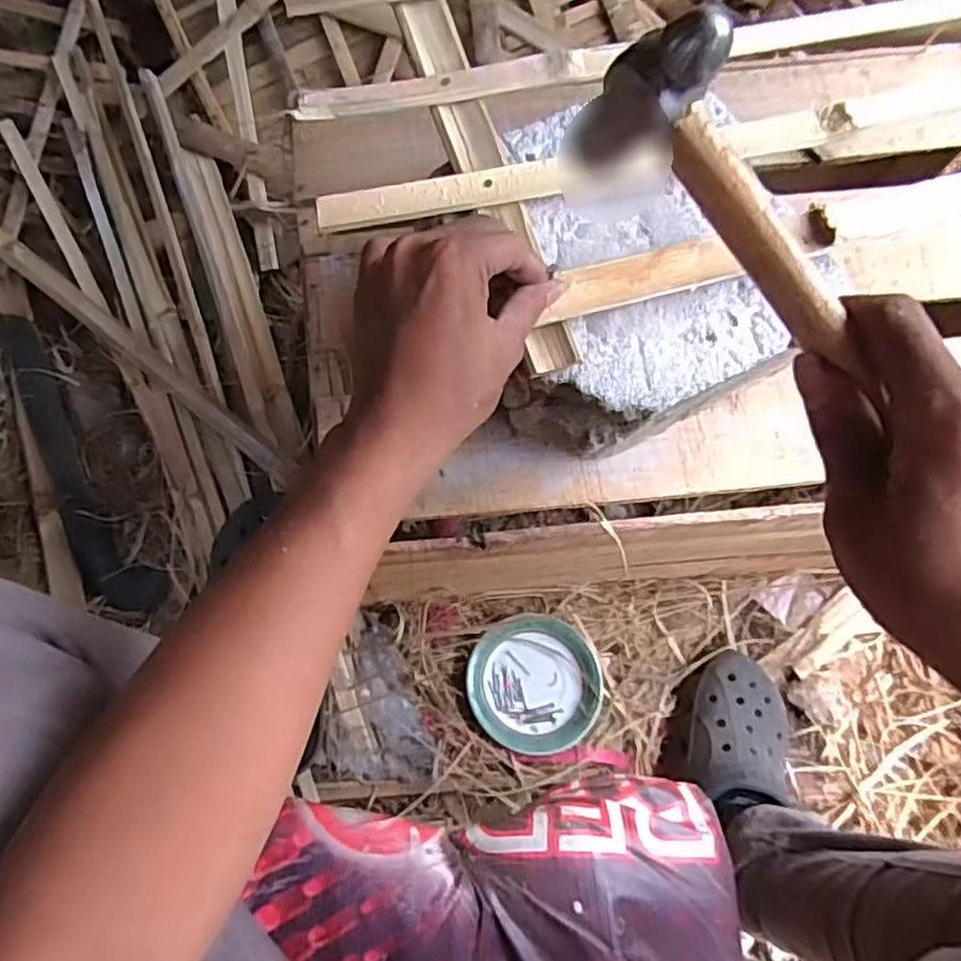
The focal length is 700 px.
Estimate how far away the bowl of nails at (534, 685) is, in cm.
72.4
